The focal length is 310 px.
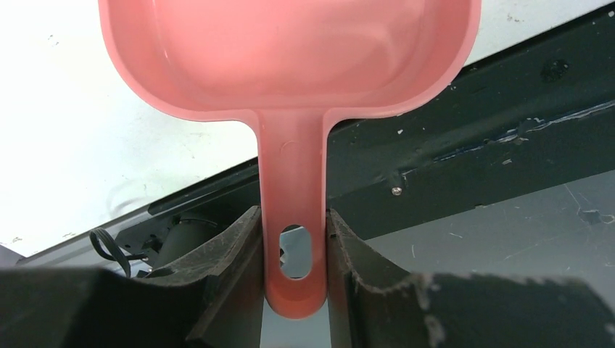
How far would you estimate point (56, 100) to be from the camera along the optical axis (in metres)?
0.23

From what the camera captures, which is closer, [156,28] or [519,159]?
[156,28]

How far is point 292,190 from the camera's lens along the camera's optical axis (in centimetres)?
12.1

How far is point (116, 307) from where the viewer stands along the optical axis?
0.129 ft

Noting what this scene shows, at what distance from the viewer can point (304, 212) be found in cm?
12.4

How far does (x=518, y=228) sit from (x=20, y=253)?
1.832ft

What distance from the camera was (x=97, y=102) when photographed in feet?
0.74

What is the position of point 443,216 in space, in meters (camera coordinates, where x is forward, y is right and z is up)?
(0.290, 0.128, -0.036)

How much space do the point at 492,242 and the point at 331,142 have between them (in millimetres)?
207

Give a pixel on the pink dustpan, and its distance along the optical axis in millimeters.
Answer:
(290, 59), 131 millimeters

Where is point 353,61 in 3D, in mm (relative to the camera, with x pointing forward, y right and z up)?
(130, 20, 48)

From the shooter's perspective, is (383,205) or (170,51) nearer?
(170,51)

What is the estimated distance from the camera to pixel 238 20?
12.7 cm

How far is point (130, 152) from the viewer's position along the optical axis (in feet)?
0.85

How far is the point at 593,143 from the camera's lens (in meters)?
0.23

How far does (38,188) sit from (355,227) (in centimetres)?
30.5

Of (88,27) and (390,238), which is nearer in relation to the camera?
(88,27)

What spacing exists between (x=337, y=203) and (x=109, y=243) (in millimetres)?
227
